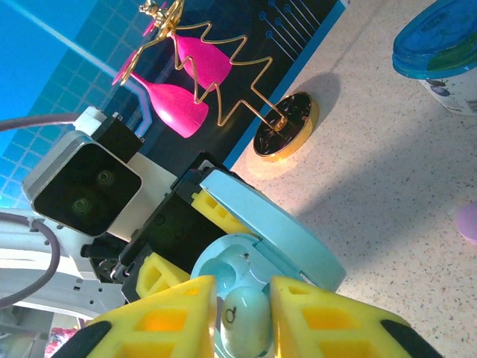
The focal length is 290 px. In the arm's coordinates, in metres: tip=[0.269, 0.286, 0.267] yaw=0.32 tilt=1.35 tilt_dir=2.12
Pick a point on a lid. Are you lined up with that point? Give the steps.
Lid: at (436, 46)
Where the gripper would land, going straight down: (243, 290)
Offset right in the image: about 0.125 m
Offset up in the image: about 0.254 m
Image right, in the arm's axes = (cos(yaw), sin(yaw)) = (cos(0.32), sin(0.32)) = (0.949, 0.315)
Image up, in the arm's axes = (-sin(yaw), cos(yaw)) = (-0.315, 0.949)
Move = offset right * image right + offset up * image up = 0.125 * (0.949, 0.315) + 0.254 * (-0.315, 0.949) = (0.039, 0.280) m
New position = tip + move = (0.269, 0.286) + (0.039, 0.280) = (0.308, 0.566) m
Distance to move = sqrt(0.039^2 + 0.280^2) = 0.283 m
Lined up (within 0.02 m)? 0.283 >= 0.02, so no
